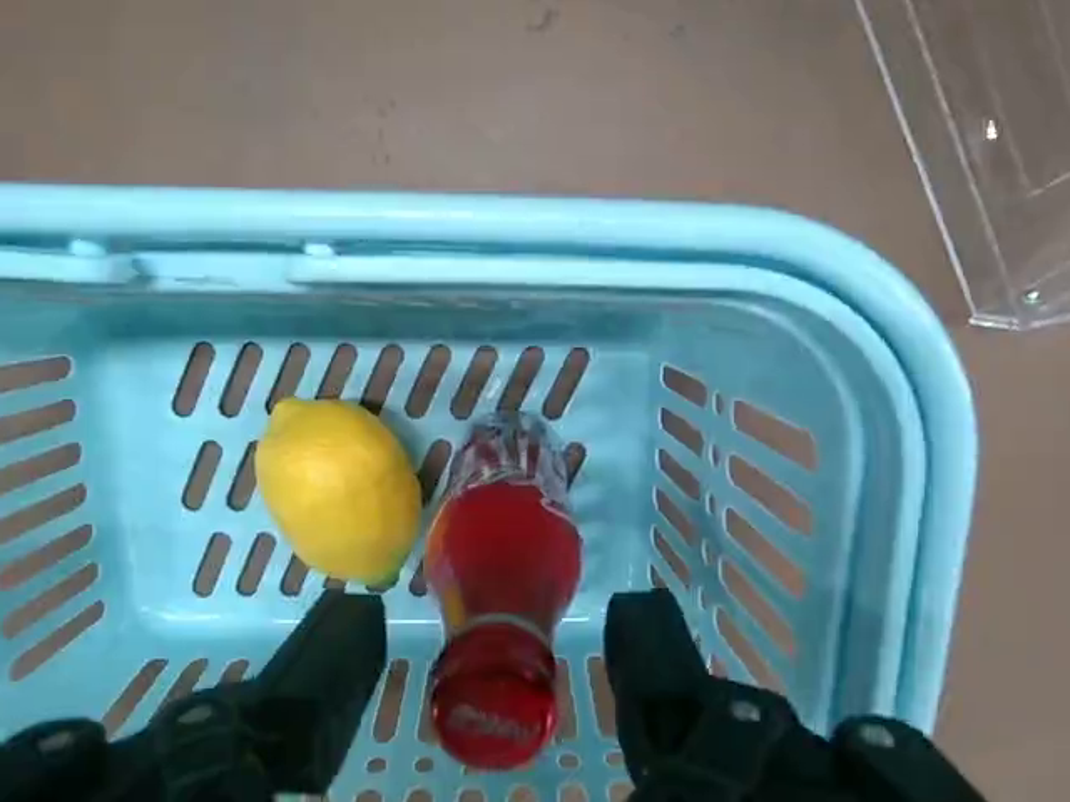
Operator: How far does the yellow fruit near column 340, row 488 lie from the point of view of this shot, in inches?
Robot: Around 10.2 in
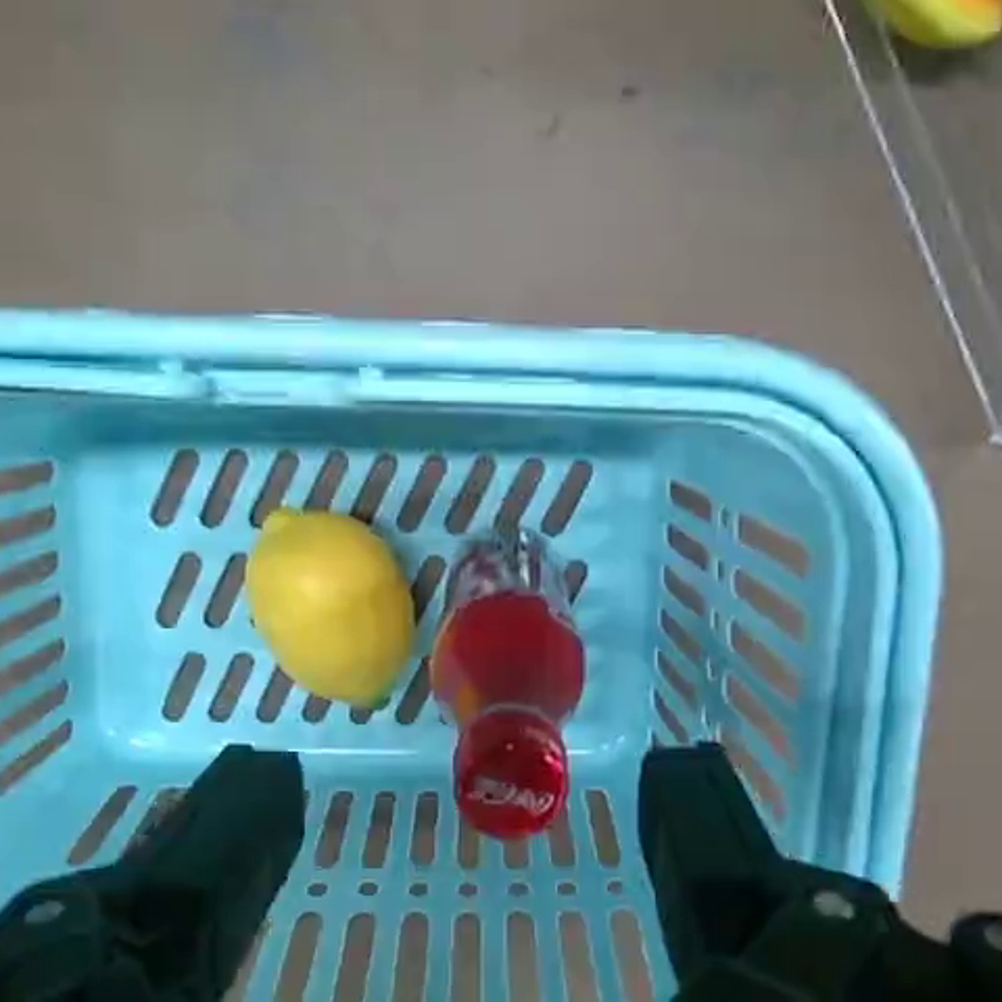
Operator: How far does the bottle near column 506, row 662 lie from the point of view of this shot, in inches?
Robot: Around 9.3 in
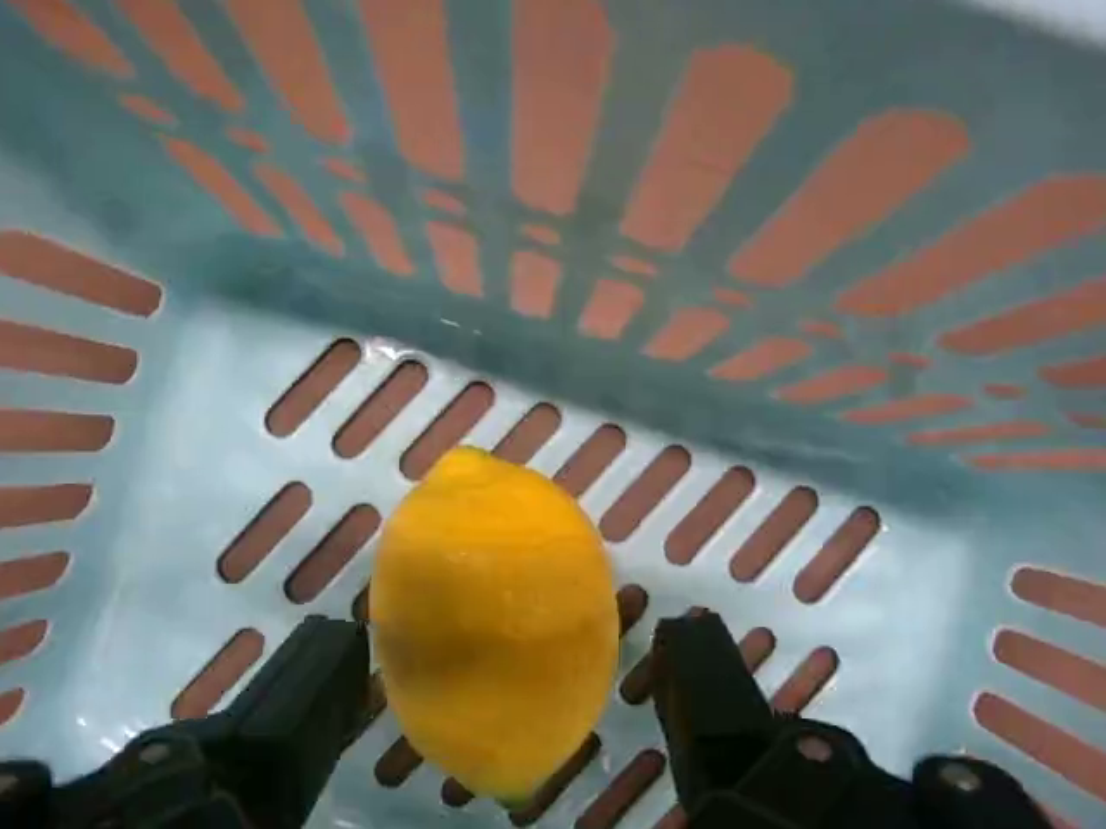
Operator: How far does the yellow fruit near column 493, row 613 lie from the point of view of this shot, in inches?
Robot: Around 6.0 in
